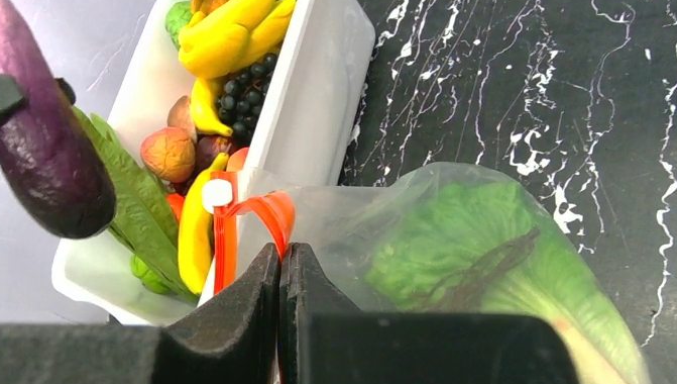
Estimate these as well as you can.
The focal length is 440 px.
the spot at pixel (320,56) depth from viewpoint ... 41.7 cm.
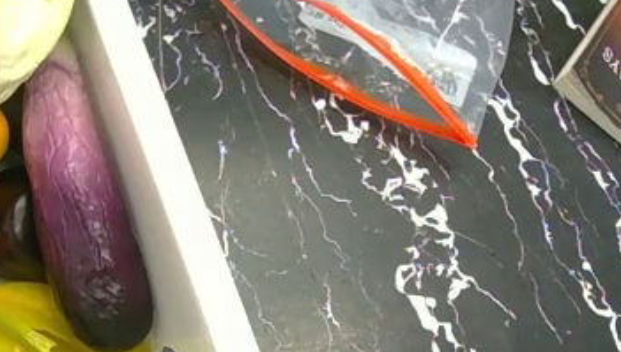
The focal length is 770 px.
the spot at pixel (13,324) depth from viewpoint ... 36.9 cm.
